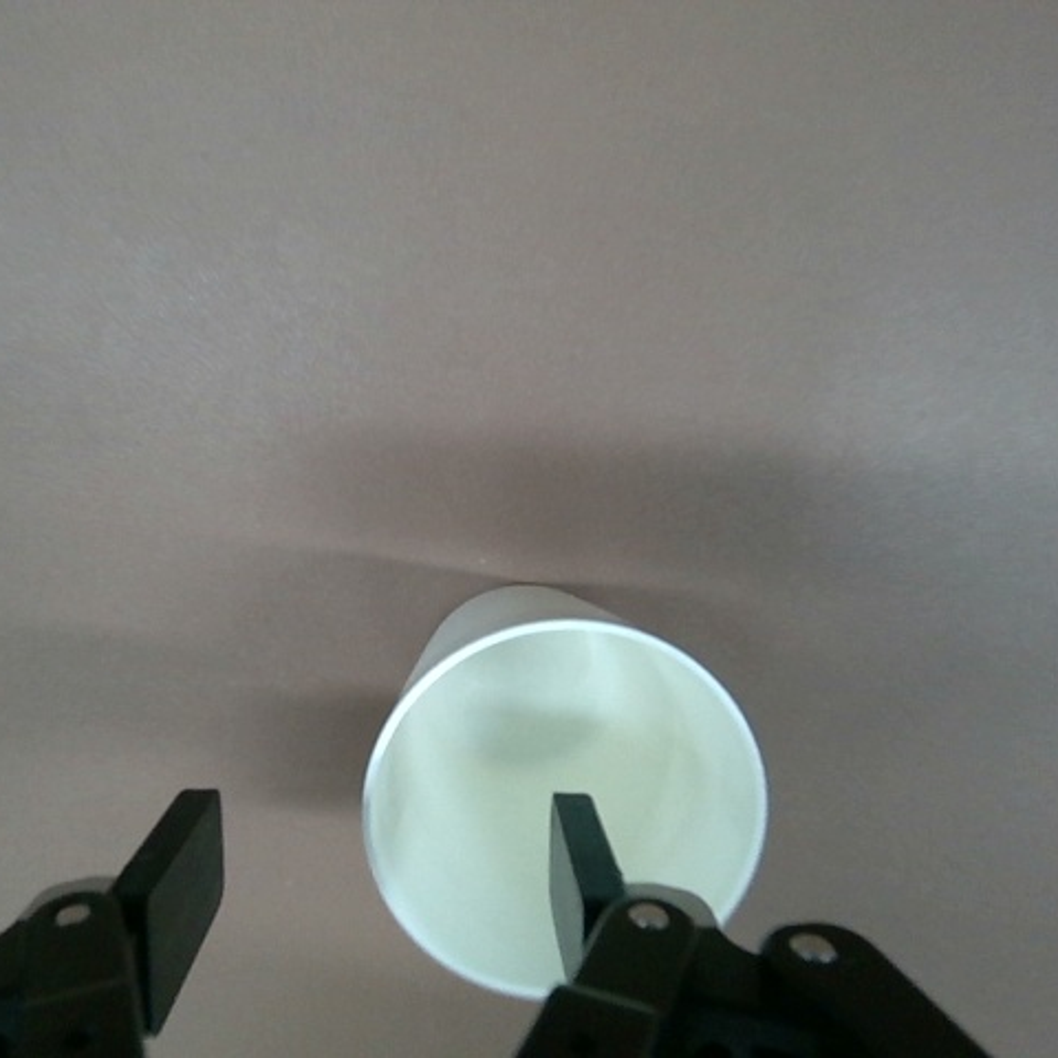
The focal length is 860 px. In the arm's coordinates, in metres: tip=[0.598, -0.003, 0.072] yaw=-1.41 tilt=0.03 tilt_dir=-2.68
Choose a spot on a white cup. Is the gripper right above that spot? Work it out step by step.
White cup: pixel (534, 695)
Where the gripper would land: (383, 855)
Offset right in the image ≈ 0.039 m
Offset up in the image ≈ 0.008 m
Image right, in the arm's axes = (cos(yaw), sin(yaw)) = (cos(-1.41), sin(-1.41)) = (0.160, -0.987)
Image up, in the arm's axes = (-sin(yaw), cos(yaw)) = (0.987, 0.160)
Move = offset right · image right + offset up · image up = 0.039 · (0.160, -0.987) + 0.008 · (0.987, 0.160) = (0.014, -0.037) m
Goal = tip + move = (0.598, -0.003) + (0.014, -0.037) = (0.612, -0.040) m
Distance to move = √(0.014² + (-0.037)²) = 0.040 m
Lined up (within 0.02 m)? 0.040 ≥ 0.02, so no
